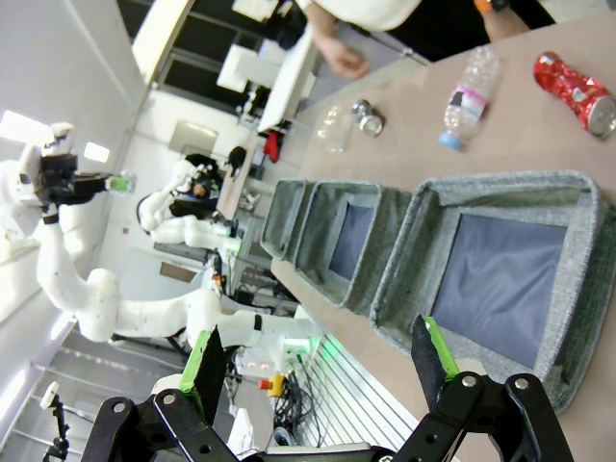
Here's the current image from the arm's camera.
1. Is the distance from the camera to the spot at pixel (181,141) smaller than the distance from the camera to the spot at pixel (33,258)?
No.
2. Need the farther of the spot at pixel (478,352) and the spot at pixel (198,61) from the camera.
The spot at pixel (198,61).
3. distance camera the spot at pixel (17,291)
7.7 ft.
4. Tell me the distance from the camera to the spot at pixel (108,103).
12.7 ft.
